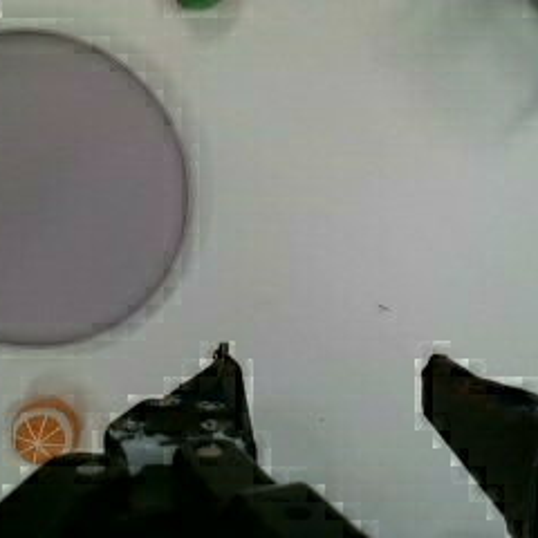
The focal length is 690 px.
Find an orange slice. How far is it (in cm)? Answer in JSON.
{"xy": [45, 429], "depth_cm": 47.6}
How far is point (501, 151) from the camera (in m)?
0.49
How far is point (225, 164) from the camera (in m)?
0.49
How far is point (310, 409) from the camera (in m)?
0.48
